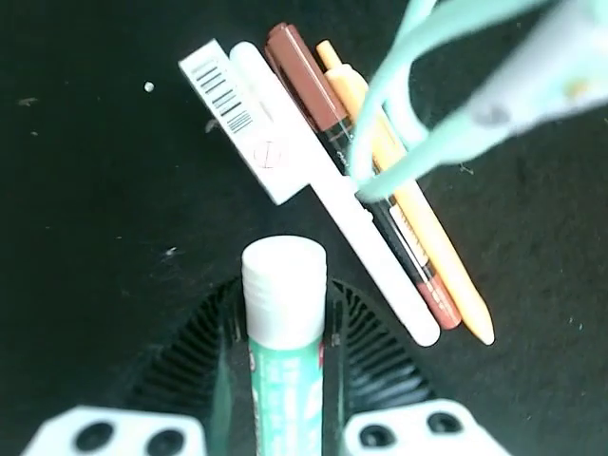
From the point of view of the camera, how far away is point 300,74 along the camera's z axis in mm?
171

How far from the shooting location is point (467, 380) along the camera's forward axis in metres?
0.220

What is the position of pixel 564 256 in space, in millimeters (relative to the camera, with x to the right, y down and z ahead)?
(137, 18, 226)

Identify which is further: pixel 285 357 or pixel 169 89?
pixel 169 89

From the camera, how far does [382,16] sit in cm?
19.6

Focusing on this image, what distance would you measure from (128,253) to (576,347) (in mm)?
232

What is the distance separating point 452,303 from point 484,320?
0.017 m

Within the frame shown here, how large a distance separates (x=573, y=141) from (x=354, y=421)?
0.210 meters

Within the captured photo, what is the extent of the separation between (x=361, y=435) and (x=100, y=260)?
0.482ft

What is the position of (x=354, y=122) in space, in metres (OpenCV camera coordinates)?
(0.022, -0.041, 0.178)

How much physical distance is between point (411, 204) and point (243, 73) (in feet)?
0.287

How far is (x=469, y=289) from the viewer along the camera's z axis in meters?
0.195

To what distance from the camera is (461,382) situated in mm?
219

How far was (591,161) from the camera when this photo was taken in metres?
0.225

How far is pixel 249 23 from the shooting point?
0.188 m

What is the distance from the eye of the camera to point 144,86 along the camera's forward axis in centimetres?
18.2

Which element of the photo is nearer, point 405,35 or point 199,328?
point 199,328

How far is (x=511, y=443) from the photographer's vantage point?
22.7 cm

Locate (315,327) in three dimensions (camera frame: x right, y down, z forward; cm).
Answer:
(0.4, 2.8, 11.6)

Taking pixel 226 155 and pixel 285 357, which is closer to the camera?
pixel 285 357
